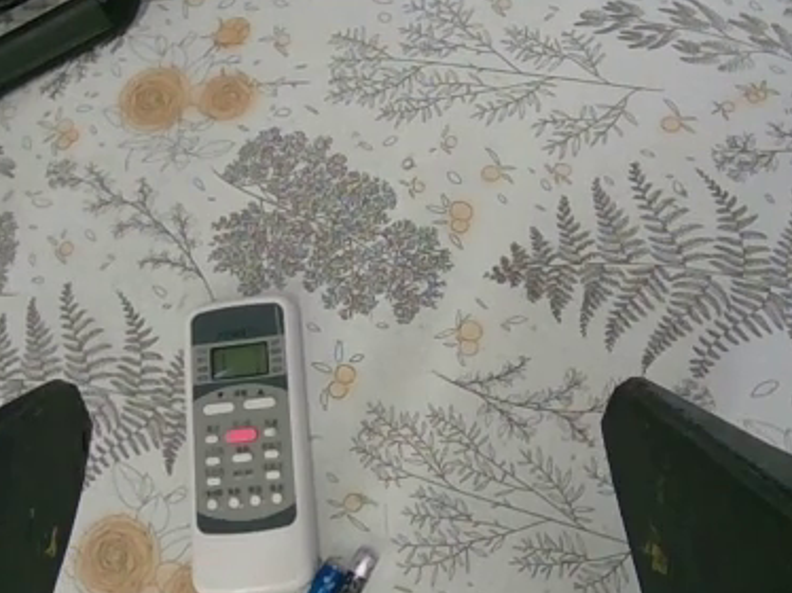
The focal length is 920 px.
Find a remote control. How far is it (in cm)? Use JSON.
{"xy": [257, 558], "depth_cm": 39.3}
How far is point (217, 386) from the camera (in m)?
0.418
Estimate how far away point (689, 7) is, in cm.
45.5
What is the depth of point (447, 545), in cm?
39.5
